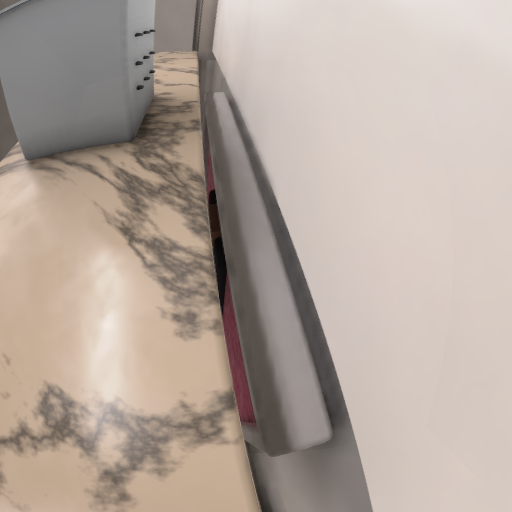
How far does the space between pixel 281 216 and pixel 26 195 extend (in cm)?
37.4

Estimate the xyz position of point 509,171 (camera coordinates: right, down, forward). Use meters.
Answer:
(0.061, -0.020, 0.036)

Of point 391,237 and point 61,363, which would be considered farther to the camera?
point 61,363

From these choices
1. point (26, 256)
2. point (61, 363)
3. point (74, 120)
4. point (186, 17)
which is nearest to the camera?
point (61, 363)

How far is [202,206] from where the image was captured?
218 millimetres

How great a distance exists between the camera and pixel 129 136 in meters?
0.266

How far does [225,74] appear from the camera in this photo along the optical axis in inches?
17.44

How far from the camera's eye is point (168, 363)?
0.439ft

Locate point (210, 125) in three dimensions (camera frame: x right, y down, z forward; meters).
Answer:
(-0.120, -0.343, 0.592)

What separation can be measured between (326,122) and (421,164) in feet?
0.224

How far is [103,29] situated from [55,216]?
0.668ft

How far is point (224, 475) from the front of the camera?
99 mm

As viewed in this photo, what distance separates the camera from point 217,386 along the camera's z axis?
0.428ft

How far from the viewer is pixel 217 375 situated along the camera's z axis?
135 mm

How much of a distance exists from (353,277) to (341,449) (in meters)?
0.275

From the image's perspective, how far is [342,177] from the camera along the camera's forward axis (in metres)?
0.111

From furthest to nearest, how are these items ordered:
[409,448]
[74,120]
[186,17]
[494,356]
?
[186,17] > [74,120] > [409,448] > [494,356]

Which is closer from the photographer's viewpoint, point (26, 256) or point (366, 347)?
point (366, 347)

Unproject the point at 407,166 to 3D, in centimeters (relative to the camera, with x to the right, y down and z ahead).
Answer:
(5.2, -3.1, 7.1)

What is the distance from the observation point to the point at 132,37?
0.609ft

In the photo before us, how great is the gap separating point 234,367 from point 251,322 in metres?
0.377

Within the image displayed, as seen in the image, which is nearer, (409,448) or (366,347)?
(409,448)

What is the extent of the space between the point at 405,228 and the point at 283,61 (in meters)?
0.168
